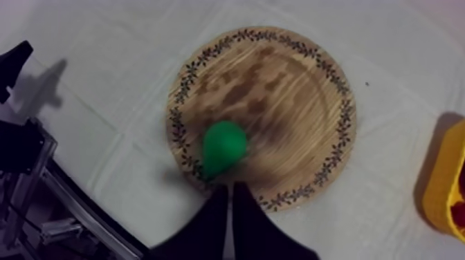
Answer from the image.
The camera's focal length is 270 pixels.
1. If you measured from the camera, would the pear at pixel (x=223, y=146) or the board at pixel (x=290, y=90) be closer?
The pear
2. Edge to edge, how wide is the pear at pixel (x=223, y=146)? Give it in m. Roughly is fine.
0.07 meters
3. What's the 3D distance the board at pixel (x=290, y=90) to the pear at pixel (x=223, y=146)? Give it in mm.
150 millimeters
